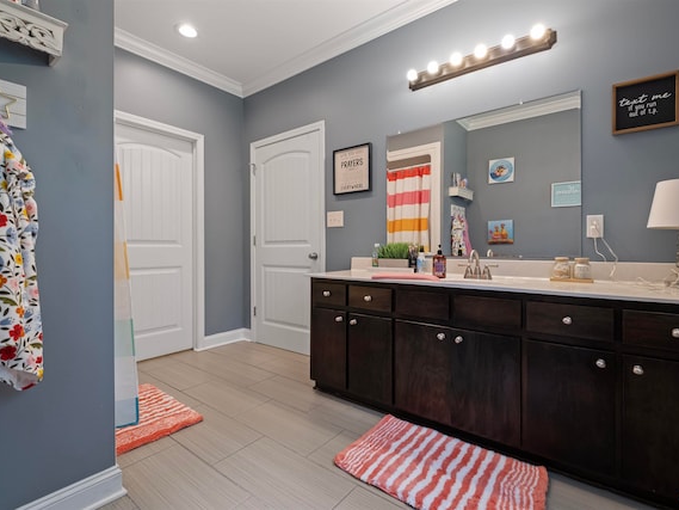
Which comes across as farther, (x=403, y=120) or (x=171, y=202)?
(x=171, y=202)

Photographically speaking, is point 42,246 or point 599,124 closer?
point 42,246

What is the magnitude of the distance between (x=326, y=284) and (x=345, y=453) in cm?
101

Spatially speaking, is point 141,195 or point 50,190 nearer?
point 50,190

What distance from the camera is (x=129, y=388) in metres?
1.50

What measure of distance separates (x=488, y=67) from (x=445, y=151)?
22.1 inches

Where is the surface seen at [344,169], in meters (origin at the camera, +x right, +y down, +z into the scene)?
(0.05, -0.74, 2.80)

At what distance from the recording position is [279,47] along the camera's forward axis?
9.54ft

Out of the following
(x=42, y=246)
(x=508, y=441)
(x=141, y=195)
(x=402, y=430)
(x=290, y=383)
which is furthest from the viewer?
(x=141, y=195)

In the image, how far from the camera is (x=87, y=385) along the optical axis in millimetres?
1306

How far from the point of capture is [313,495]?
1.34 metres

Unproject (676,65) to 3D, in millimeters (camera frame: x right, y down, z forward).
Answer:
(1634, -921, 1526)

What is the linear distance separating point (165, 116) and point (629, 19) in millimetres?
3407

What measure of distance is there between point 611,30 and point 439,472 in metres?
2.39

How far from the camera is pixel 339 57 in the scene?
112 inches

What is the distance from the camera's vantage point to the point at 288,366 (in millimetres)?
2811

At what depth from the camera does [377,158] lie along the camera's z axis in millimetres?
2625

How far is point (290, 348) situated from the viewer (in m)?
3.22

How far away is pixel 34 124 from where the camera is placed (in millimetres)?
1186

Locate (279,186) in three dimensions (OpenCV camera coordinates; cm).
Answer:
(-59, -69, 331)

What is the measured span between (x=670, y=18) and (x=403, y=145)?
149 centimetres

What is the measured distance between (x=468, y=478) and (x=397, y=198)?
1783 millimetres

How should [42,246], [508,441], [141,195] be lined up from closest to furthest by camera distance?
1. [42,246]
2. [508,441]
3. [141,195]
